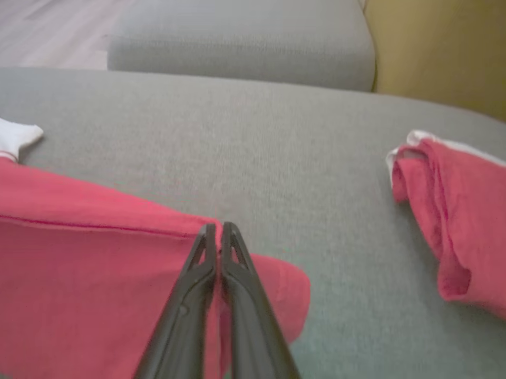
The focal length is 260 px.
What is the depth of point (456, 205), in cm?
16.7
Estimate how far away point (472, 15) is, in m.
0.33
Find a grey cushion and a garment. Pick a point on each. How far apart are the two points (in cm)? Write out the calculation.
Grey cushion: at (298, 41), depth ≈ 47.1 cm
Garment: at (480, 201), depth ≈ 16.9 cm
Gap across the image ≈ 30.8 cm
Depth gap = 47.1 - 16.9 = 30.2 cm
Distance = sqrt(gap across the image^2 + depth gap^2) = sqrt(30.8^2 + 30.2^2) = 43.1 cm
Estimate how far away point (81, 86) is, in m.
0.33
